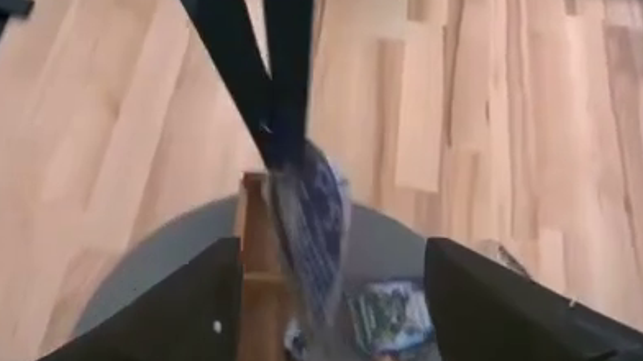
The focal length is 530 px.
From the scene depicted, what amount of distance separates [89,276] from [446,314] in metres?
0.42

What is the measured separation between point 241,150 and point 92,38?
0.21 meters

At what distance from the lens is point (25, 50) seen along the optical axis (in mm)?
533

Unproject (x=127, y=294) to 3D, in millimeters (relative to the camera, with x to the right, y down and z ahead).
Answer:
(-165, 97, 442)

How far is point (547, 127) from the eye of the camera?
55.8cm

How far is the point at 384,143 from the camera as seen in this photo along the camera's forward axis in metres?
0.53

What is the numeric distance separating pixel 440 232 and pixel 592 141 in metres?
0.20

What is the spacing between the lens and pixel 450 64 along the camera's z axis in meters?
0.58

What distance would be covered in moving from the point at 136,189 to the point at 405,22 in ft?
1.13

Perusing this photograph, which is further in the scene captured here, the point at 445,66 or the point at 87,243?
the point at 445,66

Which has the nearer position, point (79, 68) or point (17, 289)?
point (17, 289)

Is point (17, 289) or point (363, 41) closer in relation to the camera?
point (17, 289)

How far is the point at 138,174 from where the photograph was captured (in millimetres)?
489

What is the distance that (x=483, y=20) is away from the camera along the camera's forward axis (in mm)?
609

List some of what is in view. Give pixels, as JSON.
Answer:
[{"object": "dark blue tea sachet", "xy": [310, 225]}]

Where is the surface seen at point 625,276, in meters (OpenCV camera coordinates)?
(0.275, 0.087, 0.498)

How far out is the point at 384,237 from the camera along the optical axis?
48.8cm

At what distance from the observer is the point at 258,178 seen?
1.412ft
